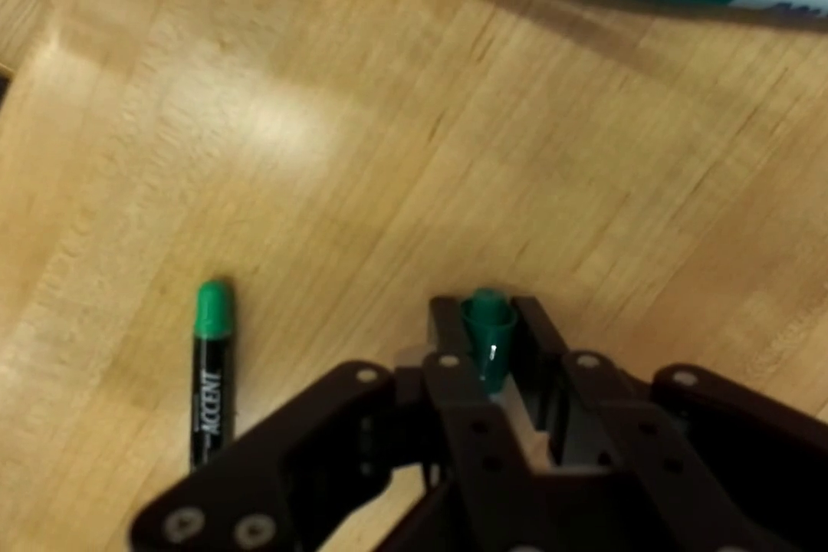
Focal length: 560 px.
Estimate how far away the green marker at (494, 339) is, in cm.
15.8
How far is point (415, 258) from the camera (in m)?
0.17
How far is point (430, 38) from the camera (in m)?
0.15
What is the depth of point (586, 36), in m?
0.15
